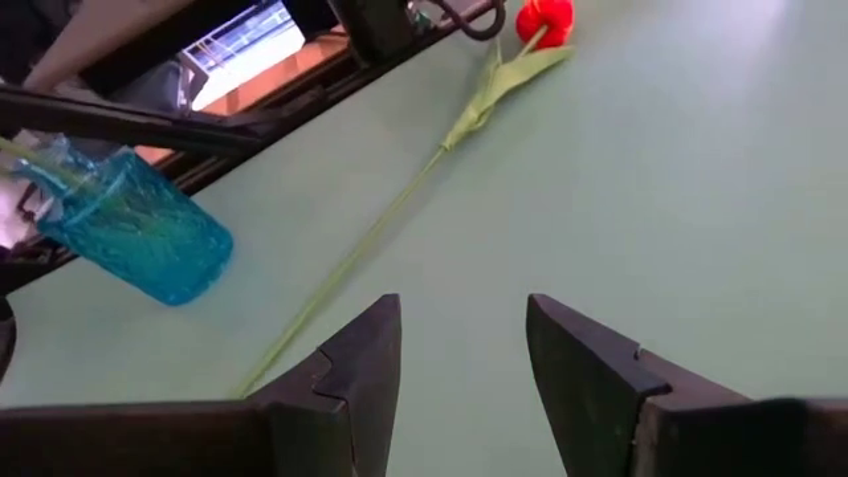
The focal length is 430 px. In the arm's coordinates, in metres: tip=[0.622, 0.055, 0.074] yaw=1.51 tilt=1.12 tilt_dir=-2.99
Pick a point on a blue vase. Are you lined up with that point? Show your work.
Blue vase: at (139, 227)
Where the gripper would land if lowered vertically: (536, 405)
Gap right in the picture ≈ -0.188 m
Gap up in the picture ≈ 0.100 m
Picture right, in the arm's axes = (cos(yaw), sin(yaw)) = (cos(1.51), sin(1.51)) = (0.061, 0.998)
Picture up, in the arm's axes = (-sin(yaw), cos(yaw)) = (-0.998, 0.061)
Move = gap right × picture right + gap up × picture up = -0.188 × (0.061, 0.998) + 0.100 × (-0.998, 0.061) = (-0.111, -0.182) m
New position = tip + move = (0.622, 0.055) + (-0.111, -0.182) = (0.511, -0.127) m
Distance to move = √((-0.111)² + (-0.182)²) = 0.213 m
Lined up (within 0.02 m)? 0.213 ≥ 0.02, so no
